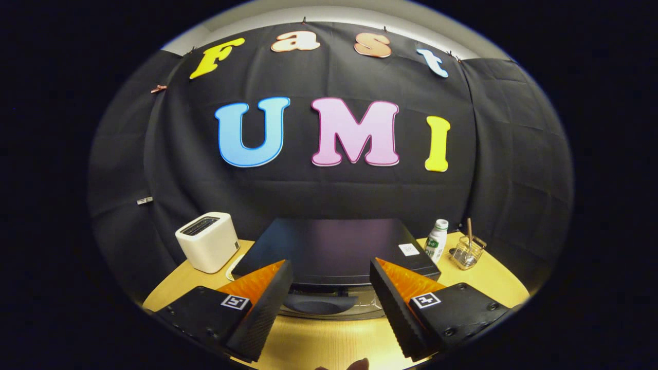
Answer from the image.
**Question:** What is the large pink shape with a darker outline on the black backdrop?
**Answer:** It is the letter M.

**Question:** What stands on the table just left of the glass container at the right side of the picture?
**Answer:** A small white bottle

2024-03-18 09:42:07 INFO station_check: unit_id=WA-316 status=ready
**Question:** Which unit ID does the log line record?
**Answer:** The log line records the unit ID WA-316.

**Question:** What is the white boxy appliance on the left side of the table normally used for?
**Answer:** It is normally used for toasting slices of bread.

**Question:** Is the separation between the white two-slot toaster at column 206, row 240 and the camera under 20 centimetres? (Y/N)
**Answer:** N.

